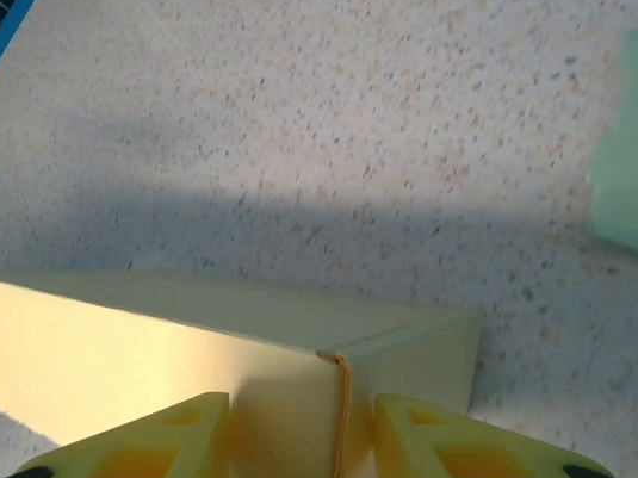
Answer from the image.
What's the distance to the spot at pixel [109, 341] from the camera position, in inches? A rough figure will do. 4
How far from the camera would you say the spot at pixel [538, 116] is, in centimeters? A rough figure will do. 20
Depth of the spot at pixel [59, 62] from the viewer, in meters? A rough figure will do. 0.45
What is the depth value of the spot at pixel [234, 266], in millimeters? 246
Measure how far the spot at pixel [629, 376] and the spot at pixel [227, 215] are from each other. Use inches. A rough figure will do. 8
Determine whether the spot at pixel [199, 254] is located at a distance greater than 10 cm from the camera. Yes
